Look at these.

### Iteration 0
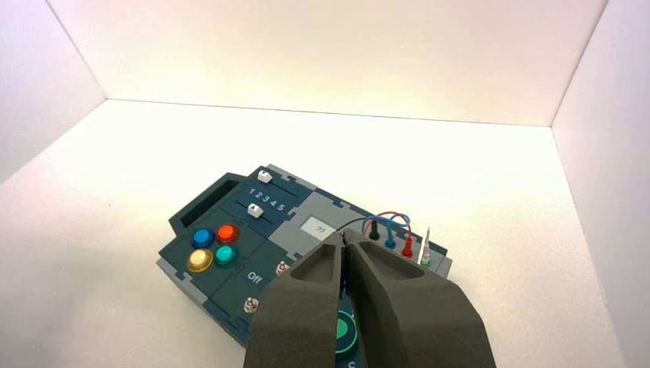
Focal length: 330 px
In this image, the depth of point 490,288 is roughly 17.1 inches.
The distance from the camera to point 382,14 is 23.1 inches.
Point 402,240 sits 15.5 inches from the camera.

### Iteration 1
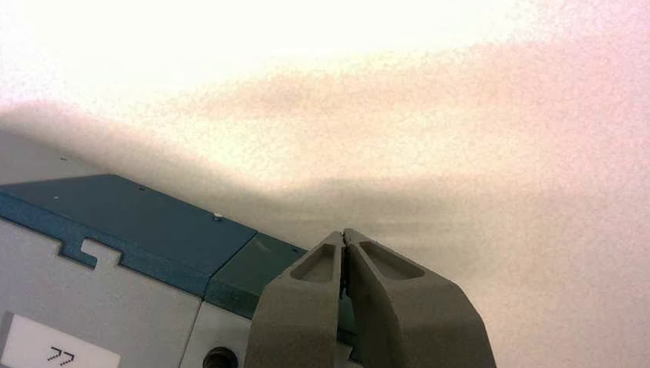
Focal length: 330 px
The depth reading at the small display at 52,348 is 5.2 inches.

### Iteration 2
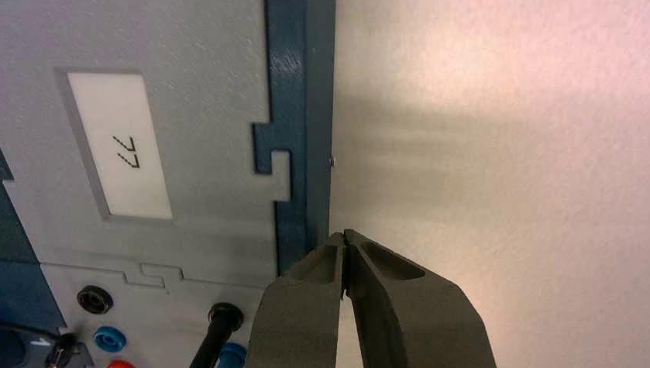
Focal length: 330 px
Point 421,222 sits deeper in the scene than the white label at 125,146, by 3.5 inches.

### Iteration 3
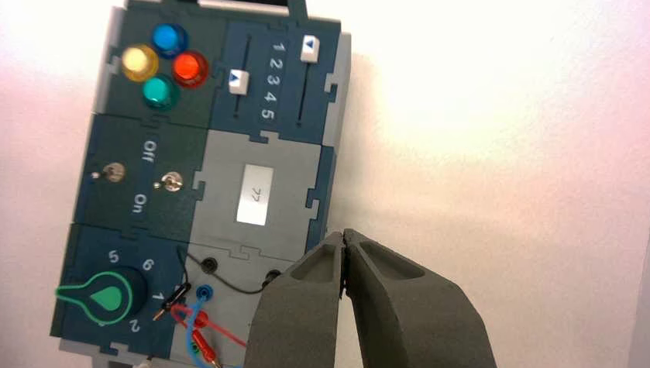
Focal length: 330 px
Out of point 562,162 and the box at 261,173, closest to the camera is the box at 261,173.
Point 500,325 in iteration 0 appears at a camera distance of 15.8 inches.
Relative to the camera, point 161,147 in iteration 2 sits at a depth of 4.0 inches.
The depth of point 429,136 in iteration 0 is 26.1 inches.
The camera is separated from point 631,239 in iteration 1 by 7.8 inches.
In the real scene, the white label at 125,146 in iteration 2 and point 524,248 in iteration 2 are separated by 8.2 inches, point to point.
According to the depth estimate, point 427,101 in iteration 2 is 6.5 inches from the camera.
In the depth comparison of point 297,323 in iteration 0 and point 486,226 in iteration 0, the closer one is point 297,323 in iteration 0.
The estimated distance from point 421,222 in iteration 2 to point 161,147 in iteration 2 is 5.7 inches.
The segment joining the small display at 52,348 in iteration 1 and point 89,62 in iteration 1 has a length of 6.6 inches.
